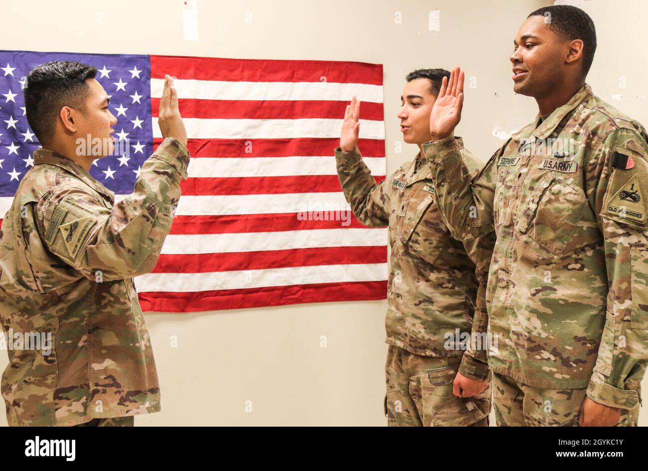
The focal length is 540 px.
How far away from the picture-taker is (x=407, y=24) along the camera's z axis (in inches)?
115

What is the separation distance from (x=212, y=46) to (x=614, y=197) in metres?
2.04

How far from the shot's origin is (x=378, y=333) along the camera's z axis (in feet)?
9.68

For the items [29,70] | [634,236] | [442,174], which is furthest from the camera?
[29,70]

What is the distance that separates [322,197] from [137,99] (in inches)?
40.3

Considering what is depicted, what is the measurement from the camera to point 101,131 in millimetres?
1636

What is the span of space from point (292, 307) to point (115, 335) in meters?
1.39

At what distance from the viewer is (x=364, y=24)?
2875 mm

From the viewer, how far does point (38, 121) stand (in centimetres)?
159

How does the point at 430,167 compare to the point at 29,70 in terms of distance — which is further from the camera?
the point at 29,70

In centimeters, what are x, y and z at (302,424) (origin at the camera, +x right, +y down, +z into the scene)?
(-11, 100, 287)

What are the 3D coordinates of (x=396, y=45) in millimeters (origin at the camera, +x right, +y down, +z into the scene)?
(391, -1023, 2918)

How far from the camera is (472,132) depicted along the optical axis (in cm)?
305

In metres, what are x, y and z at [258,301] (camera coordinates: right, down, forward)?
(-0.34, 0.34, 2.78)

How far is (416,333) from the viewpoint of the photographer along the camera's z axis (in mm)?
2016

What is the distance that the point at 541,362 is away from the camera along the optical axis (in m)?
1.45

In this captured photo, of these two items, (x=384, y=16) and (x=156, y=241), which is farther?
(x=384, y=16)

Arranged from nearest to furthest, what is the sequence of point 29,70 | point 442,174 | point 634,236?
point 634,236 < point 442,174 < point 29,70

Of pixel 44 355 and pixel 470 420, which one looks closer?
pixel 44 355

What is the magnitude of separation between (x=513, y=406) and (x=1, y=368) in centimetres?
222

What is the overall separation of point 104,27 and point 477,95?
1971 millimetres

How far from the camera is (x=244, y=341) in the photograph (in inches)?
110
